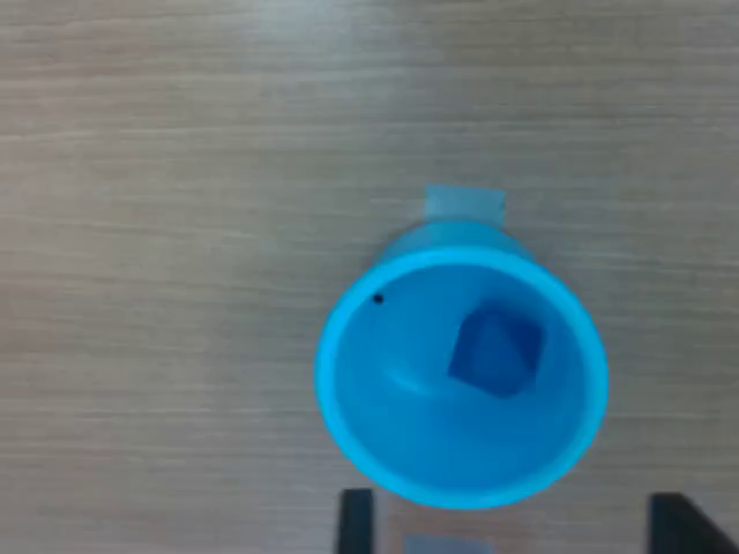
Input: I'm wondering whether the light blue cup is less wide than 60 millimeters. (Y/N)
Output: N
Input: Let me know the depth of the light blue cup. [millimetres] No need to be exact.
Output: 302 millimeters
